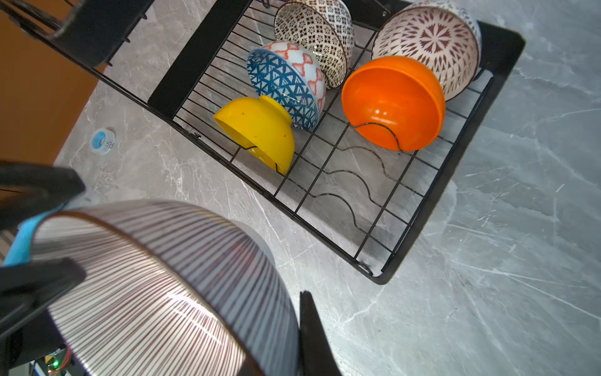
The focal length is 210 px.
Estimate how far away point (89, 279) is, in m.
0.10
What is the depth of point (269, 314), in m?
0.07
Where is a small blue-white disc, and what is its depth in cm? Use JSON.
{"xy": [102, 140], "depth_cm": 43.7}
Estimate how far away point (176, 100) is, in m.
0.37
